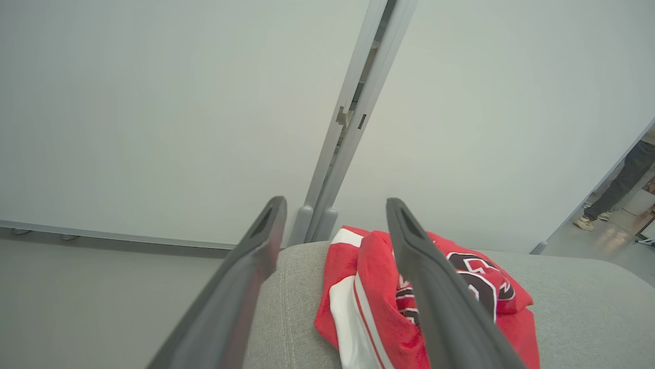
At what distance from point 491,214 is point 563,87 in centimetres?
38.4

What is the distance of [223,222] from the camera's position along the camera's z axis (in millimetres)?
591

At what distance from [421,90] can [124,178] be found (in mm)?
637

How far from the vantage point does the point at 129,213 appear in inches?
20.87

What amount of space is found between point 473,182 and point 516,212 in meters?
0.246

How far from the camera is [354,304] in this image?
0.206m

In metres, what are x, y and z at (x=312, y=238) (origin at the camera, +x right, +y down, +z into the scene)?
(-0.038, 0.144, 0.644)

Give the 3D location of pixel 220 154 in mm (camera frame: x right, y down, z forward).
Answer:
(-217, -59, 505)

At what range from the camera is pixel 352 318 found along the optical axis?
203 millimetres

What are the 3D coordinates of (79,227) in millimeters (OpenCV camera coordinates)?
(-548, 99, 524)

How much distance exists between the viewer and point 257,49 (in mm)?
426

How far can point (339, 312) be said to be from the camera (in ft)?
0.690

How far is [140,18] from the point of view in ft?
1.203

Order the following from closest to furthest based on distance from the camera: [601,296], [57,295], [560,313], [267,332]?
[267,332] → [560,313] → [601,296] → [57,295]

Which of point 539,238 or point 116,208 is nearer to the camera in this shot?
point 116,208

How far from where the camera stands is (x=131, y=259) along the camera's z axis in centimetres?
55.3

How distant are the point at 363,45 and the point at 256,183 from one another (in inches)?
13.99

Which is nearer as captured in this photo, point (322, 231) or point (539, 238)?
point (322, 231)

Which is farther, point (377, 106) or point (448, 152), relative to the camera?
point (448, 152)

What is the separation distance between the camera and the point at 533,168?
2.300 ft

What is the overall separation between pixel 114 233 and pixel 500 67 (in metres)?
0.941

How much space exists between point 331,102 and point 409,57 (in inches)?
6.96

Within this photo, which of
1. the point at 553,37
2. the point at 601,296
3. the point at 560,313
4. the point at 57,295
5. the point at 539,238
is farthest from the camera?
the point at 539,238
